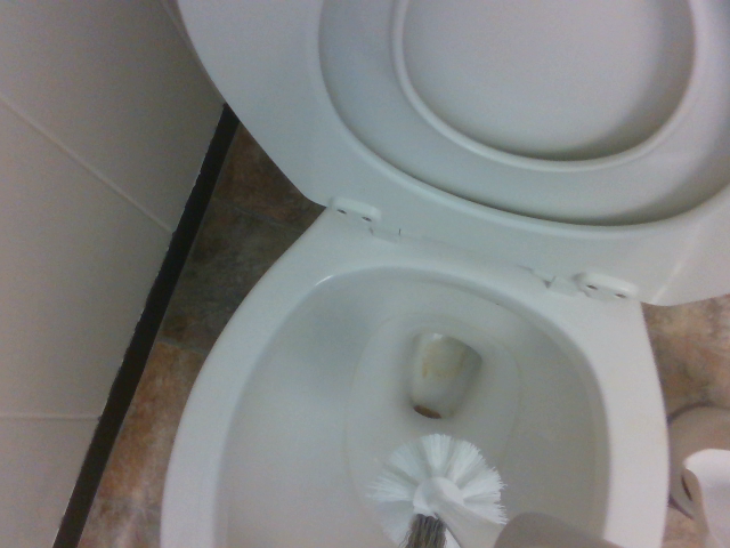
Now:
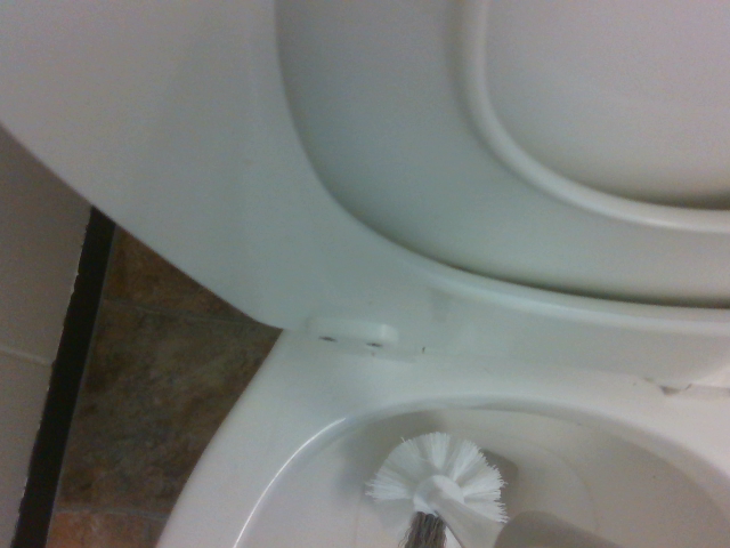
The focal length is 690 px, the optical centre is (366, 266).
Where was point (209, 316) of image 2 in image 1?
[284, 225]
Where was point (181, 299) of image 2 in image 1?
[267, 209]
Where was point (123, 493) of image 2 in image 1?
[206, 336]
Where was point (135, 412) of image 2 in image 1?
[222, 282]
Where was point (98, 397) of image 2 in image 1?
[199, 267]
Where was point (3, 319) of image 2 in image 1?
[152, 192]
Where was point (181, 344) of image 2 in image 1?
[262, 241]
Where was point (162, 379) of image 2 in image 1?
[244, 263]
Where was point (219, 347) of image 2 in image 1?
[288, 248]
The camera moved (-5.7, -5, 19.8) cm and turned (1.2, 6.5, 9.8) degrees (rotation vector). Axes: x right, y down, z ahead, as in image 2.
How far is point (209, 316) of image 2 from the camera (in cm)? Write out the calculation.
Match in image 1: (284, 225)
Lens distortion: small
With the camera's turn undone = (284, 225) rotated by (-1.2, -6.5, -9.8) degrees = (199, 260)
Disparity in y = 260 − 316 = -56 px
Pixels from centre = 260 − 266 = -6 px
Depth = (focal length × move down − pixels from centre × move ahead) / disparity = (690 × (-5) − (-6) × 19.8) / (-56) = (-3450 − (-118.8)) / (-56) = -3331.2 / (-56) = 59.5 cm
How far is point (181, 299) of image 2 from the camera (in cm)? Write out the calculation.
Match in image 1: (267, 209)
Lens distortion: small
With the camera's turn undone = (267, 209) rotated by (-1.2, -6.5, -9.8) degrees = (179, 247)
Disparity in y = 247 − 299 = -52 px
Pixels from centre = 247 − 266 = -19 px
Depth = (focal length × move down − pixels from centre × move ahead) / disparity = (690 × (-5) − (-19) × 19.8) / (-52) = (-3450 − (-376.2)) / (-52) = -3073.8 / (-52) = 59.1 cm
